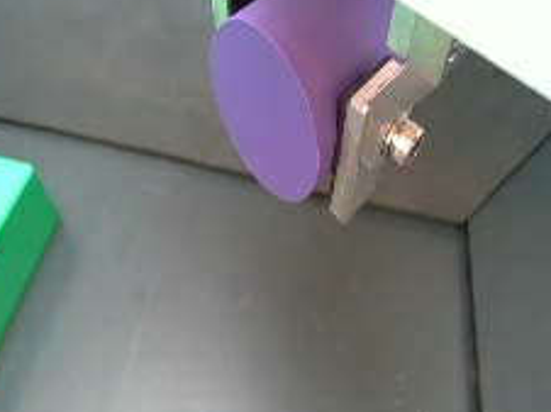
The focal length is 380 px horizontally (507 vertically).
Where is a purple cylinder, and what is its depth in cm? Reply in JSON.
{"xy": [284, 67], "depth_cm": 11.2}
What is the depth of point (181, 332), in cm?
28.7
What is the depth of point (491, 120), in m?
0.303
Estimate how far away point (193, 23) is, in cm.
33.3
